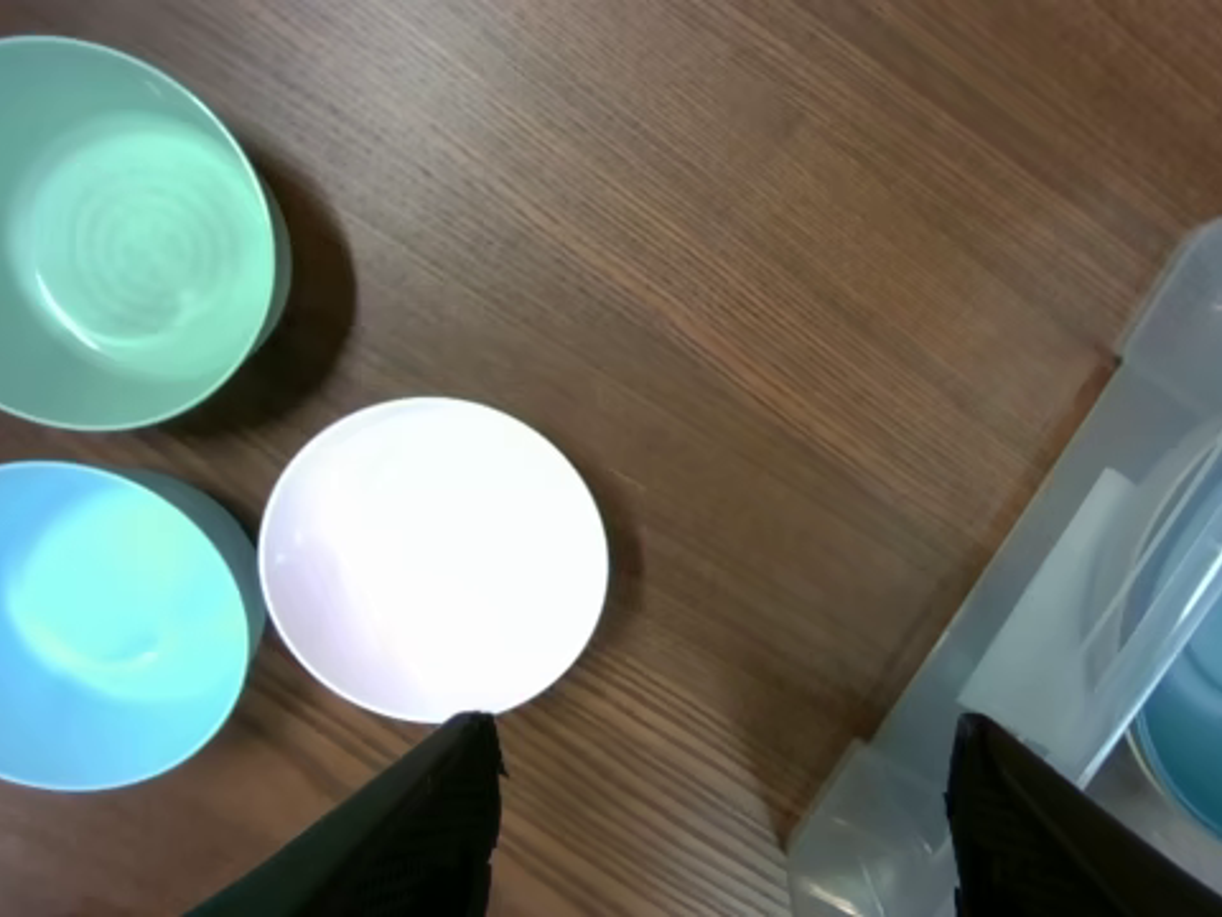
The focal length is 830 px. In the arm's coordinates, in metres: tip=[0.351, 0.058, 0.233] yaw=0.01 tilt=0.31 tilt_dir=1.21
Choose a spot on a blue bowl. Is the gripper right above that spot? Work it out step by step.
Blue bowl: at (85, 584)
Going straight down, the gripper lands at: (656, 443)
Offset right in the picture ≈ -0.223 m
Offset up in the picture ≈ -0.054 m
Picture right, in the arm's axes = (cos(yaw), sin(yaw)) = (cos(0.01), sin(0.01)) = (1.000, 0.010)
Picture up, in the arm's axes = (-sin(yaw), cos(yaw)) = (-0.010, 1.000)
Move = offset right * picture right + offset up * picture up = -0.223 * (1.000, 0.010) + (-0.054) * (-0.010, 1.000) = (-0.222, -0.056) m
Goal = tip + move = (0.351, 0.058) + (-0.222, -0.056) = (0.129, 0.002) m
Length of the move = sqrt((-0.222)^2 + (-0.056)^2) = 0.229 m
Lined up (within 0.02 m)? 0.229 >= 0.02, so no
